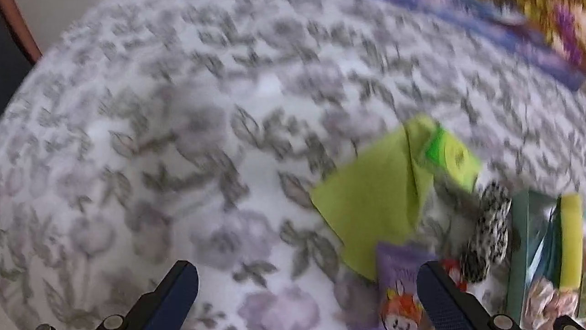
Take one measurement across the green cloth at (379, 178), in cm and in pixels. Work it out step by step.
Actual size ~ 8.9 cm
Opposite edges: (360, 152), (416, 227)
Size in the image = sqrt((416 - 360)**2 + (227 - 152)**2) = 94 px
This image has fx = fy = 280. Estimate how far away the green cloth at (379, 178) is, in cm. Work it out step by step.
Distance from the camera = focal length * actual size / size in the image = 280 * 8.9 / 94 = 26.5 cm
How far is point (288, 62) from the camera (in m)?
0.318
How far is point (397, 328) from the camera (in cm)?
18.1
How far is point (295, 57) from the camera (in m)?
0.322
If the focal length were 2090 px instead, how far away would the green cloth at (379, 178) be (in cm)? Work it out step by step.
Distance from the camera = focal length * actual size / size in the image = 2090 * 8.9 / 94 = 197.9 cm
